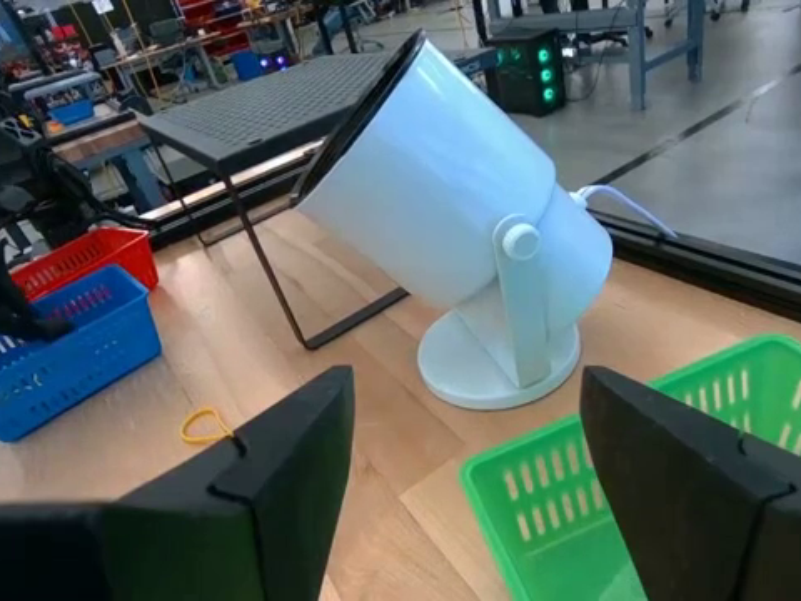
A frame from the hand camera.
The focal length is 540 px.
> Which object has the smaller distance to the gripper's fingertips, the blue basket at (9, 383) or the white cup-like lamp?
white cup-like lamp
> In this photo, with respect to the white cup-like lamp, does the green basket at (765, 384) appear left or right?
right
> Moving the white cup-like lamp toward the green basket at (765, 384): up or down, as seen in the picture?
down
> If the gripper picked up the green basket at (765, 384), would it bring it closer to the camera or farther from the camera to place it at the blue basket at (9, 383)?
farther
